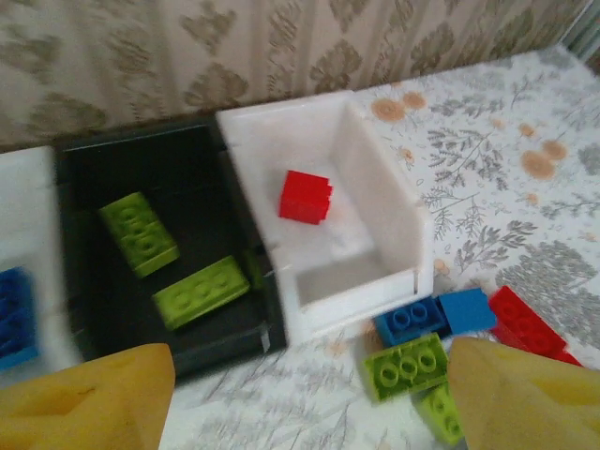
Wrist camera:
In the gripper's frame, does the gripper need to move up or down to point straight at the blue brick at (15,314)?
Move down.
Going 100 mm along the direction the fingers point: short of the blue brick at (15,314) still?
Yes
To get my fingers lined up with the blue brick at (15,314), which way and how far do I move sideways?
It's 0.199 m to the left.
